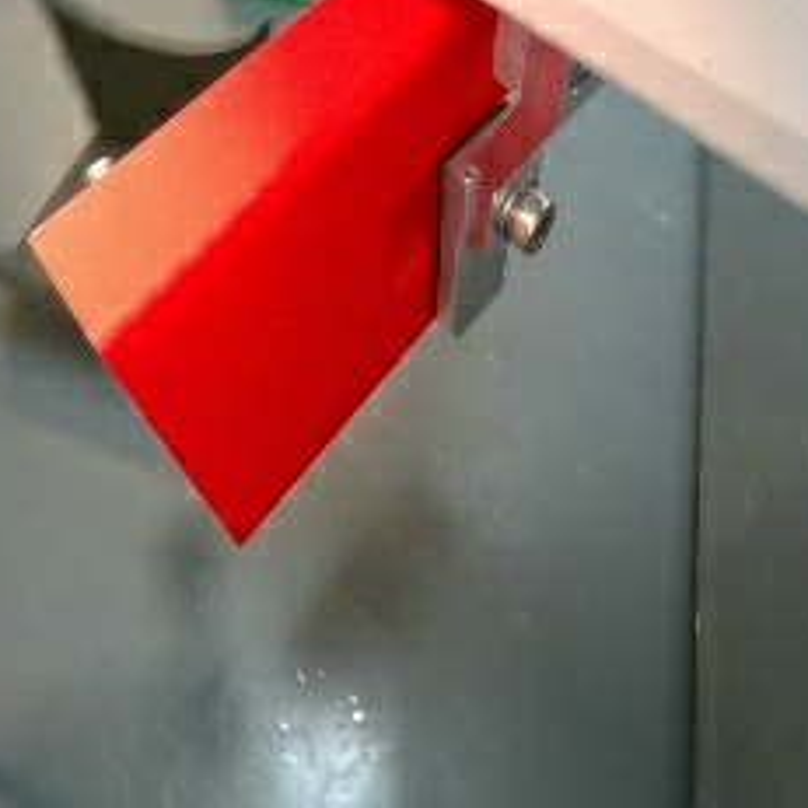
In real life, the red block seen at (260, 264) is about 9 cm long.
